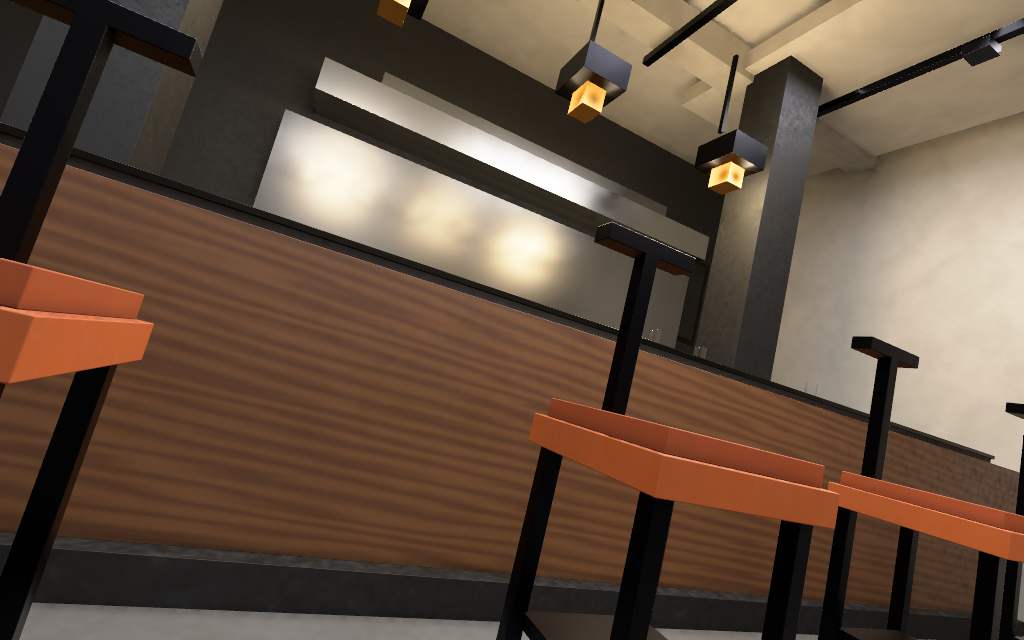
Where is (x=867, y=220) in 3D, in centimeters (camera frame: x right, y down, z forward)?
(381.0, -106.6, 527.3)

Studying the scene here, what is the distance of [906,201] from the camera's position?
4970 mm

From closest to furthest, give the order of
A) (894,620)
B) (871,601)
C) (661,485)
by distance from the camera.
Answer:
(661,485), (894,620), (871,601)

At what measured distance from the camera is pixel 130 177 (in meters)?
1.52

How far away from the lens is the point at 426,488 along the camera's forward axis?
166.0cm

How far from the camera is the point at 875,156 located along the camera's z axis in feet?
17.44

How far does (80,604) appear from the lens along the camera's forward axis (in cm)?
122.7

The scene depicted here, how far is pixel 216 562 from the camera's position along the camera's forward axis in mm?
1347

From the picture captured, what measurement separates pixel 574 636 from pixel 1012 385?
4825mm

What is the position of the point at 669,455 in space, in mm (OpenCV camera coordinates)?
(227, 195, 710)

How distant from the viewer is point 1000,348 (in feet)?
13.11

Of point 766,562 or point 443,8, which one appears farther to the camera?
point 443,8

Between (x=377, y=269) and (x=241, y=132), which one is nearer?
(x=377, y=269)

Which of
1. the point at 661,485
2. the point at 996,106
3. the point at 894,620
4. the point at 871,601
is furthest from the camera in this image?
the point at 996,106

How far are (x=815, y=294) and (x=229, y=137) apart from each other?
245.53 inches

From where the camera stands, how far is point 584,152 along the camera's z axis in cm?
598.3

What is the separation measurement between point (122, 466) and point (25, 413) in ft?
0.83

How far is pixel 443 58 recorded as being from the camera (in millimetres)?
5276

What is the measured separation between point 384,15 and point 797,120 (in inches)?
137.03

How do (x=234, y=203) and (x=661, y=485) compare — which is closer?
(x=661, y=485)

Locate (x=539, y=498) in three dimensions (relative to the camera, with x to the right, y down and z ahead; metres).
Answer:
(0.055, 0.359, 0.989)

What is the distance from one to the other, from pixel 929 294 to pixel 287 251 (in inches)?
215.83

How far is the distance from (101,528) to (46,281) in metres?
1.22
